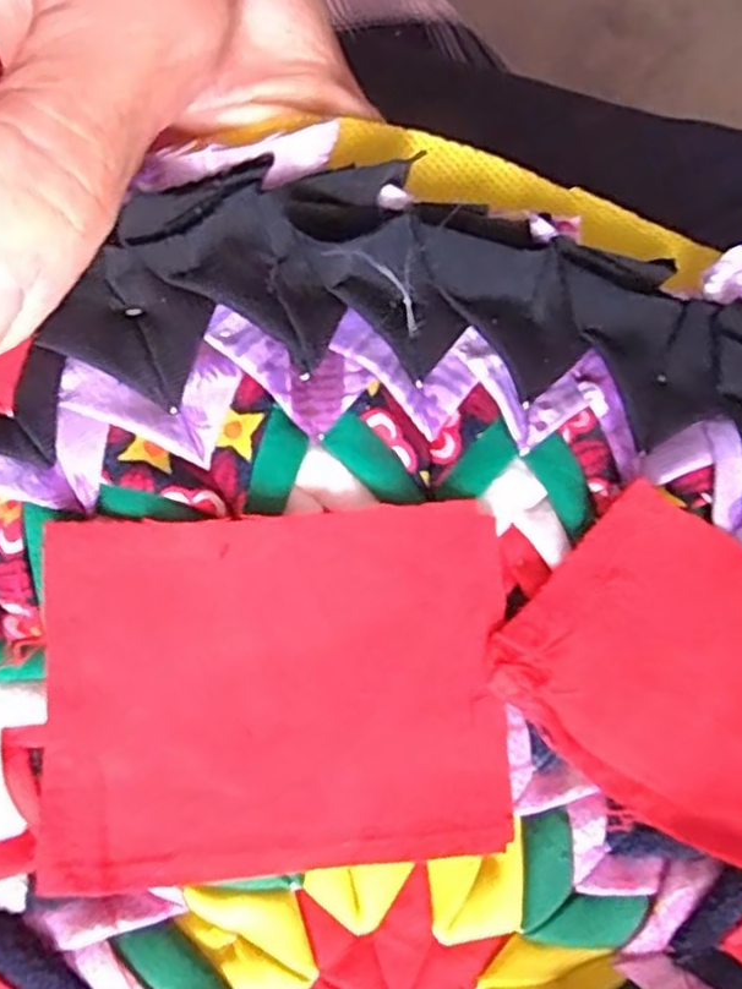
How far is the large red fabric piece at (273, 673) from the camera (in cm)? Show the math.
Opposite edges: (48, 702), (504, 705)
Real size ≈ 7.2 cm
Size in the image = √((504 − 48)² + (705 − 702)²) = 456 px
Focal length ≈ 810 px
Distance = focal length × real size ÷ size in the image = 810 × 7.2 ÷ 456 = 12.8 cm
